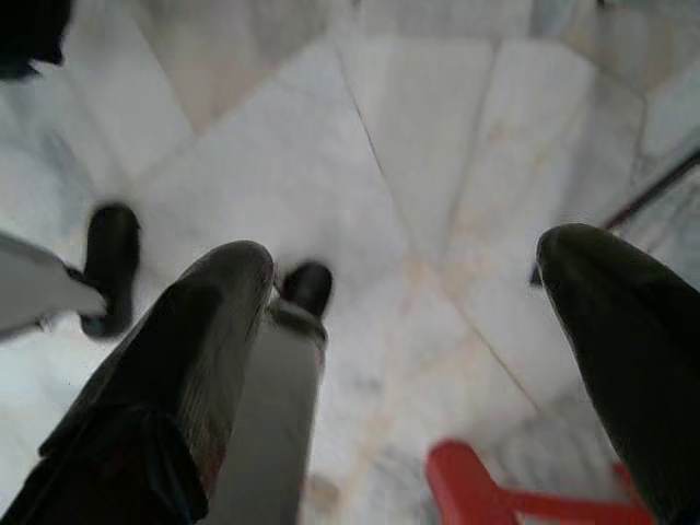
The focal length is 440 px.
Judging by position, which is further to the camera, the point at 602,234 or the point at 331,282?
the point at 331,282

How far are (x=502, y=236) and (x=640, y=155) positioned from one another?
9.31 inches

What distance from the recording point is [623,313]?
72 millimetres

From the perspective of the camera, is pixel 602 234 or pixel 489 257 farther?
pixel 489 257

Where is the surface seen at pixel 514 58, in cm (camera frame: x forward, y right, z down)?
(62.9, 23.3, -28.2)

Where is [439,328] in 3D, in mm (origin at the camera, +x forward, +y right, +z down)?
(666, 132, 107)

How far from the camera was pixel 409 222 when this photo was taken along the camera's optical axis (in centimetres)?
64.6

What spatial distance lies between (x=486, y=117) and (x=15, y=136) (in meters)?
0.657

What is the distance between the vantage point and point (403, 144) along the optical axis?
0.634 meters

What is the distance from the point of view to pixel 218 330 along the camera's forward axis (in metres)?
0.071

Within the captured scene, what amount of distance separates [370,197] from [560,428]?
1.529 feet

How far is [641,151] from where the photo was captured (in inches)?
25.71

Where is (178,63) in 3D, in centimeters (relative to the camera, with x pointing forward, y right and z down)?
(61.0, -23.7, -26.6)

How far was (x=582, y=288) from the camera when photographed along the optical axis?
8.4 centimetres

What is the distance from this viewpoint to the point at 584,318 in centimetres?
8.4

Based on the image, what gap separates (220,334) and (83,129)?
67.3 centimetres

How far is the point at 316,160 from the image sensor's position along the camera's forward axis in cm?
63.1

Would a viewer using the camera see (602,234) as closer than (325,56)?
Yes

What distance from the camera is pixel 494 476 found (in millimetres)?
694

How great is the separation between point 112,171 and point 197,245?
156mm

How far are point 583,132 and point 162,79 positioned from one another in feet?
1.979
